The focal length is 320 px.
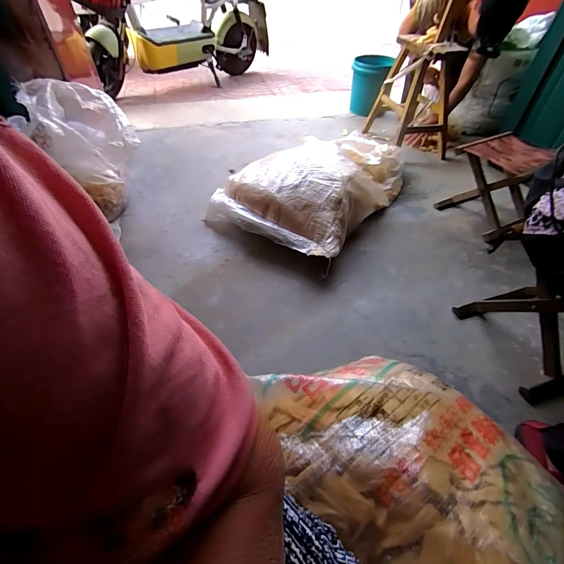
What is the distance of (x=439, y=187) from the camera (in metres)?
1.39

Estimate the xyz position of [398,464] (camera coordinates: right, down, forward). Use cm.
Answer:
(13.7, 21.3, 36.7)

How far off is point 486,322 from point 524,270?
304 millimetres

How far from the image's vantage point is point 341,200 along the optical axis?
3.226 ft

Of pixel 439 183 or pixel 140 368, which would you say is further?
pixel 439 183

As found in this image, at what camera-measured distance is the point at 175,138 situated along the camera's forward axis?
1757 mm

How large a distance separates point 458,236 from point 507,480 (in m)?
0.94

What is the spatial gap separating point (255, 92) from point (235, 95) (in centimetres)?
15.9

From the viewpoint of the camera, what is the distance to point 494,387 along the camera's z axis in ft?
2.42

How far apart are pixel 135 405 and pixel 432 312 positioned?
922 mm

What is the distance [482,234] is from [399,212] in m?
0.30

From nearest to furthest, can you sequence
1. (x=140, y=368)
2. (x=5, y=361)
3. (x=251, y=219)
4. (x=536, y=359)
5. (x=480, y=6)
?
(x=5, y=361) → (x=140, y=368) → (x=536, y=359) → (x=251, y=219) → (x=480, y=6)

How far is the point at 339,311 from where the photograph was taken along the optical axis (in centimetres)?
88.4

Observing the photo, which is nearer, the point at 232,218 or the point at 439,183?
the point at 232,218

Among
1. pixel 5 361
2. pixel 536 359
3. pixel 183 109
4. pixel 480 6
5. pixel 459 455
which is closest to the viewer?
pixel 5 361

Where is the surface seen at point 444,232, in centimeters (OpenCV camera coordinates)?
(60.4, -18.5, 116.9)

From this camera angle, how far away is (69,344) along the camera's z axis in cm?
9.0

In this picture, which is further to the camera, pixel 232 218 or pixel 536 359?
pixel 232 218

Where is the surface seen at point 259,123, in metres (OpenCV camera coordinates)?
(-0.130, -0.945, 1.902)

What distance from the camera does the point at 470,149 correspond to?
1.08m

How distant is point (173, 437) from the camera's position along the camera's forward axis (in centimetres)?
11.9

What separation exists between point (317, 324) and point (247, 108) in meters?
1.82

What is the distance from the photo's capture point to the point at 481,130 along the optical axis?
181.8 cm
